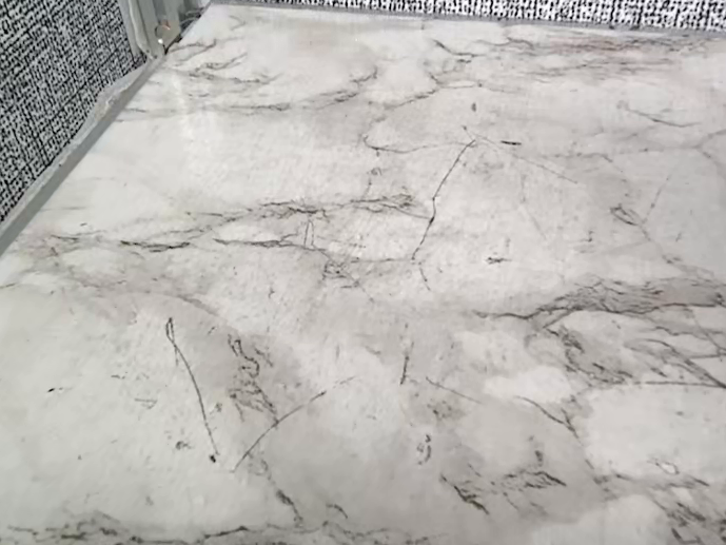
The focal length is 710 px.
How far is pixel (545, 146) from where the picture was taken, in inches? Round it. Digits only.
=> 13
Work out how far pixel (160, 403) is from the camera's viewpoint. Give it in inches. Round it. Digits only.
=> 9
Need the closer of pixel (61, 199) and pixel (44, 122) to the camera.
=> pixel (61, 199)
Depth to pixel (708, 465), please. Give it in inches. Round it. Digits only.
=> 9
